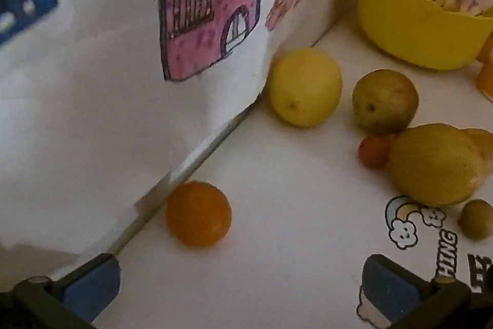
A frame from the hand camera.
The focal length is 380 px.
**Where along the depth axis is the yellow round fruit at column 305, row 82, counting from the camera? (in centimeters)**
25.7 cm

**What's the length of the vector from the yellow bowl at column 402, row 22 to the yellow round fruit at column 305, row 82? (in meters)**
0.190 m

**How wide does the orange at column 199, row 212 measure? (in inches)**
1.3 in

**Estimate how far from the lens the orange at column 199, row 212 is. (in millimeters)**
179 mm

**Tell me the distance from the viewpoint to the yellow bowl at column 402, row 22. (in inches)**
14.2 in

